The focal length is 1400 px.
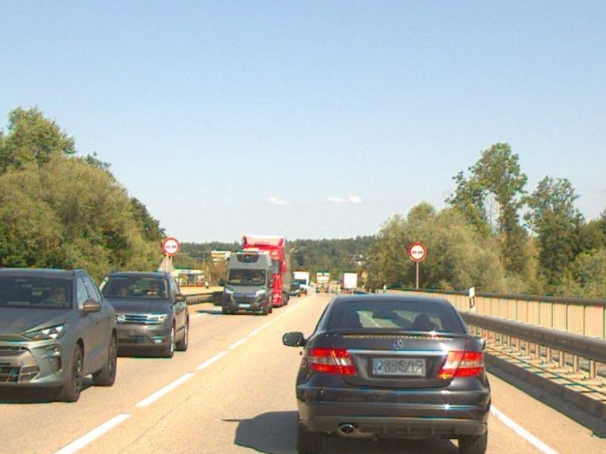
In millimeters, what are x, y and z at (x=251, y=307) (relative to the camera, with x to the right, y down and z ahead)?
(-2255, 3427, 61994)

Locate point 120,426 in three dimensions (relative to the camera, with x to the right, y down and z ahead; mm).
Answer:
(-1934, 2029, 14852)

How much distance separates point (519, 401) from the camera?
62.5 feet

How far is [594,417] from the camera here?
54.9 ft

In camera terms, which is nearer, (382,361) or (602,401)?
(382,361)

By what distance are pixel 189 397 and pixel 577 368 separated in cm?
623

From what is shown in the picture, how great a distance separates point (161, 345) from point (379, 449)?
52.6ft

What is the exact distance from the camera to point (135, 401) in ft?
59.2

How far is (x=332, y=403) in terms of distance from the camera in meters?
11.0

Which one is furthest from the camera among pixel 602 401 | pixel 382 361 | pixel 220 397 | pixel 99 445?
pixel 220 397

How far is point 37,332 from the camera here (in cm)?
1681

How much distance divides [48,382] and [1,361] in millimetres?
609

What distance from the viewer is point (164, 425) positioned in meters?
15.2

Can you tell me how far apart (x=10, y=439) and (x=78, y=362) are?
12.1ft

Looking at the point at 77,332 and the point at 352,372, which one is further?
the point at 77,332

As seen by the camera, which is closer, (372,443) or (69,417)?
(372,443)

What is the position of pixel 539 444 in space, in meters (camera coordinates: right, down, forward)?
(2.34, 2.07, 13.73)

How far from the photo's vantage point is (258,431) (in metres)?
14.8

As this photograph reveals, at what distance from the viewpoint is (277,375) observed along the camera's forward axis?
962 inches

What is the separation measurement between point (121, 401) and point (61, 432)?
4019 millimetres

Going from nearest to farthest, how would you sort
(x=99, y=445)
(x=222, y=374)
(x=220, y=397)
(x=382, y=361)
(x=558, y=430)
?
(x=382, y=361), (x=99, y=445), (x=558, y=430), (x=220, y=397), (x=222, y=374)

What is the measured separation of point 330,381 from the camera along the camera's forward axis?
447 inches

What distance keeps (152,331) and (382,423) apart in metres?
16.4
